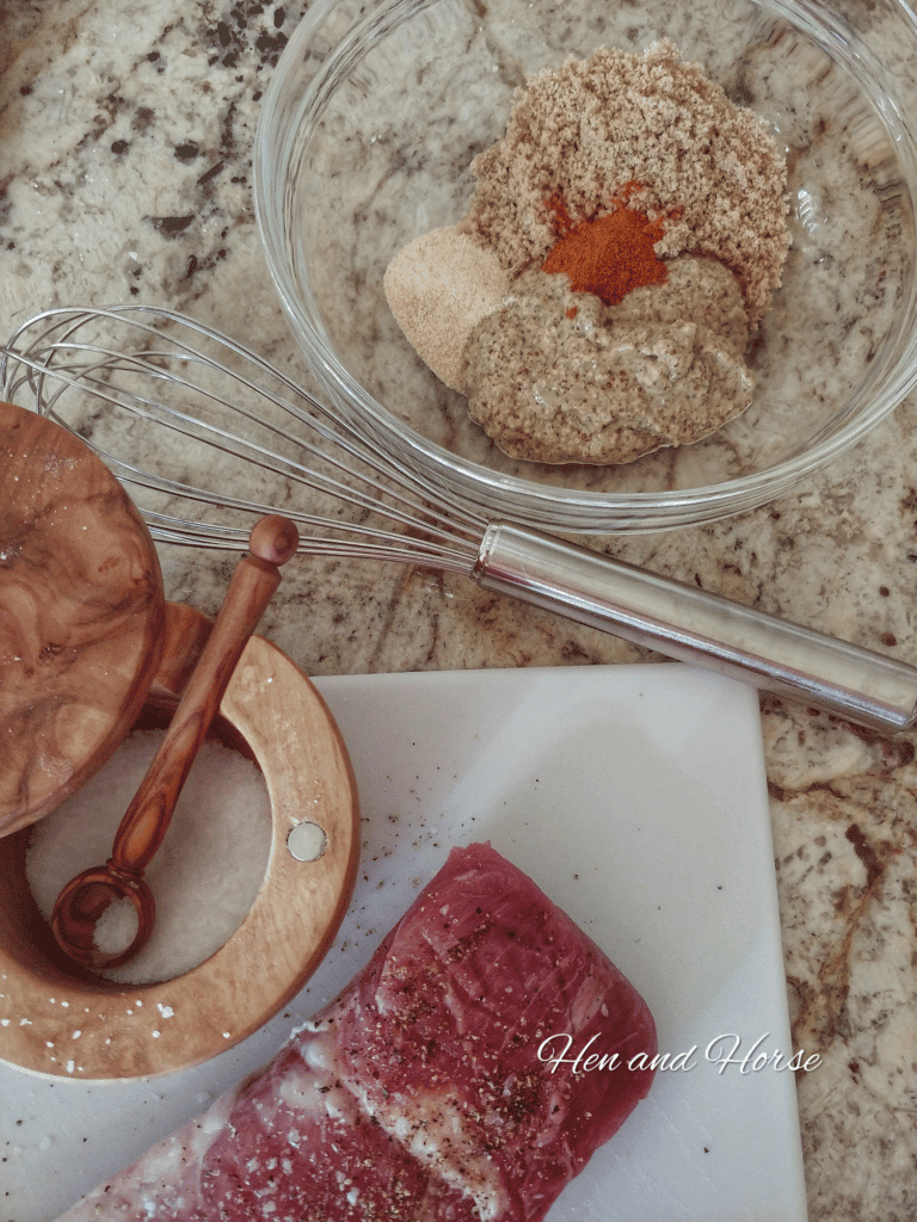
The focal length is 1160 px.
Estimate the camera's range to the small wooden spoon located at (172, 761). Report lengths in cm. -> 25.0 centimetres.
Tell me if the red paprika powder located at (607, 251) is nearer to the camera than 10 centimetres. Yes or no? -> No.
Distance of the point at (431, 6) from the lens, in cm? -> 31.2 centimetres.
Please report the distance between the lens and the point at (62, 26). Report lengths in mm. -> 327 millimetres.
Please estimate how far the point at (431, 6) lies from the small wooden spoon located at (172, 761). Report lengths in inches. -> 8.3 inches.
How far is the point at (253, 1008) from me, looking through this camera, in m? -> 0.245 metres.
